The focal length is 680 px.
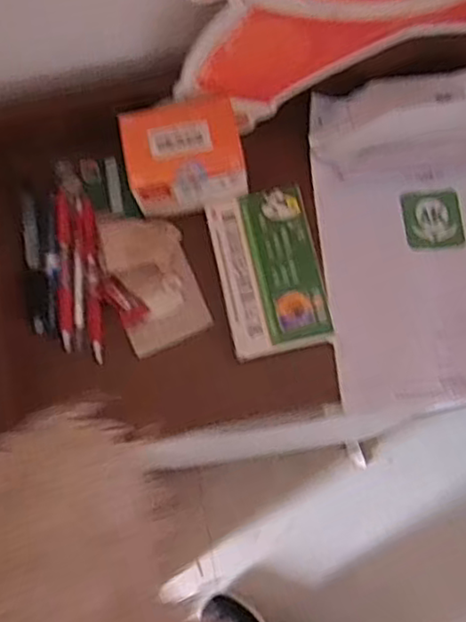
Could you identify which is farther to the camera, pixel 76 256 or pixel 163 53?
pixel 76 256

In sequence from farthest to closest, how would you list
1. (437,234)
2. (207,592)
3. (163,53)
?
(207,592), (437,234), (163,53)

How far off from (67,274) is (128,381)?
0.356ft

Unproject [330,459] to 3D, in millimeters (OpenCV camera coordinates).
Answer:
(176, 267, 1227)

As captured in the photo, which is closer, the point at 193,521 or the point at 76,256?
the point at 76,256

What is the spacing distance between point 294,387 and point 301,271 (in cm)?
9.9

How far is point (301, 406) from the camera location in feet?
1.908

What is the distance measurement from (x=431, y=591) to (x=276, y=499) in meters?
0.306

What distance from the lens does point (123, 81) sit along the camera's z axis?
562 mm

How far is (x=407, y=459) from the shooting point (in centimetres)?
120.4

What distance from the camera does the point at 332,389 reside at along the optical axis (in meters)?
0.574

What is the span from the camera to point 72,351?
1.932 feet

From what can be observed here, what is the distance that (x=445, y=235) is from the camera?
0.592 m

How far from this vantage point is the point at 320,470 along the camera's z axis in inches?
48.35

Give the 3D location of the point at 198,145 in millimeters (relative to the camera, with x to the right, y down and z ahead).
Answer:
(-28, -136, 550)

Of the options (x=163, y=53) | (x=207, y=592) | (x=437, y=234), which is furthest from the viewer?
(x=207, y=592)

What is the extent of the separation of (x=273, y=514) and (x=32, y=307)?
0.762 metres

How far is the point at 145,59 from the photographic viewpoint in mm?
546

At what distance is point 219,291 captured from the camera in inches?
22.86

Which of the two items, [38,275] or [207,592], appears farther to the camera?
[207,592]

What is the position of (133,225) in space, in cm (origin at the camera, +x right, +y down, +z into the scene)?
(-8.6, -7.5, 59.6)

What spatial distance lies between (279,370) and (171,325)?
0.101 metres

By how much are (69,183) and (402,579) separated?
36.41 inches
